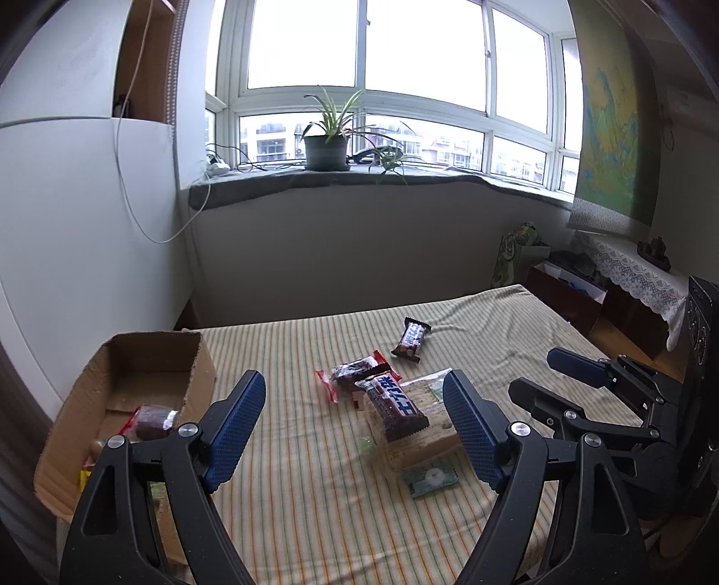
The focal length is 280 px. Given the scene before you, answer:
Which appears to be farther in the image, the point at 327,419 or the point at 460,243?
the point at 460,243

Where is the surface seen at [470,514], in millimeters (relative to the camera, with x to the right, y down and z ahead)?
(102, 187, 173)

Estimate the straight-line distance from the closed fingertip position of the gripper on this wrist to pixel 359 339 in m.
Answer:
0.265

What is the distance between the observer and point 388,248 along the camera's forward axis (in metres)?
0.851

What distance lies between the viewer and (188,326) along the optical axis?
0.792 metres

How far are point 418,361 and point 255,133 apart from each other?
1.441 m

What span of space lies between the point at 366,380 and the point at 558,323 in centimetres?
40.8

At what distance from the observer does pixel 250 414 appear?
9.6cm

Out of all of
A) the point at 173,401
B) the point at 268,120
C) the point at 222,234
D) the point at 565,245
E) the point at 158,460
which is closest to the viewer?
the point at 158,460

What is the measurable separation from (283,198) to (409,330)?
1.755 ft

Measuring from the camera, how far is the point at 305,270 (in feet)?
2.710

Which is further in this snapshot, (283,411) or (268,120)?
(268,120)

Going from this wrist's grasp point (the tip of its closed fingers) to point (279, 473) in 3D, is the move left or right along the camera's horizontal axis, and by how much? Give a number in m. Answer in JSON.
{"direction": "left", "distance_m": 0.069}

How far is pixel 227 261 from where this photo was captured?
29.99 inches

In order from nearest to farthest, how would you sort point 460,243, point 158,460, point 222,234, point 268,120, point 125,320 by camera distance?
point 158,460 → point 125,320 → point 222,234 → point 460,243 → point 268,120

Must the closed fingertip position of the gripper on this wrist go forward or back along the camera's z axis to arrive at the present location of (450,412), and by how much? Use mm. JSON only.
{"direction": "back", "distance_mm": 26}

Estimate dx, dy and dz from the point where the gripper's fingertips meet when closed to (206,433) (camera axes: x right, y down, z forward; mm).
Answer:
(-46, 7, -59)

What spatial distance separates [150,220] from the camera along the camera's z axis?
491mm

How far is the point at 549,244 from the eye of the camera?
3.296 feet

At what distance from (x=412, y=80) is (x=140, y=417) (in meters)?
1.829

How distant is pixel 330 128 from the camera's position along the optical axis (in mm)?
717

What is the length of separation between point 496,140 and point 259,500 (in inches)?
82.13

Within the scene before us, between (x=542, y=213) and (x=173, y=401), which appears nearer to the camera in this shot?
(x=173, y=401)

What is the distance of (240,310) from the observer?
2.784 ft

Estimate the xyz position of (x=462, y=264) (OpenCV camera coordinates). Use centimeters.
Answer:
(39.5, -13.0, 95.9)

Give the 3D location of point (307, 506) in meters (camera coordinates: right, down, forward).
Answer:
(-0.040, 0.176, 0.186)

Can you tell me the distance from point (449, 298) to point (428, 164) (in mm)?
927
